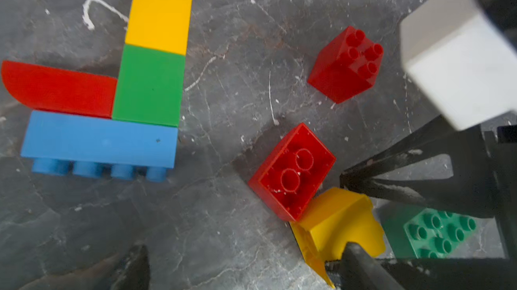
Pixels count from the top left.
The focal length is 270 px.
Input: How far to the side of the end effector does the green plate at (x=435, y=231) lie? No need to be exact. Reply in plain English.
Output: 13 cm to the right or so.
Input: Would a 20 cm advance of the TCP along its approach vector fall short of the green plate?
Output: no
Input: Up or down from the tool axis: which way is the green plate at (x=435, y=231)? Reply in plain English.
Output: Move the gripper down.
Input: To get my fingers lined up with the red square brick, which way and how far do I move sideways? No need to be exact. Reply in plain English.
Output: It's 7 cm to the right.
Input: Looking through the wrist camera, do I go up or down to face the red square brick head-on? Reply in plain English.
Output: Up.
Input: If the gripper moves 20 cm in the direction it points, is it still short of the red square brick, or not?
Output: no
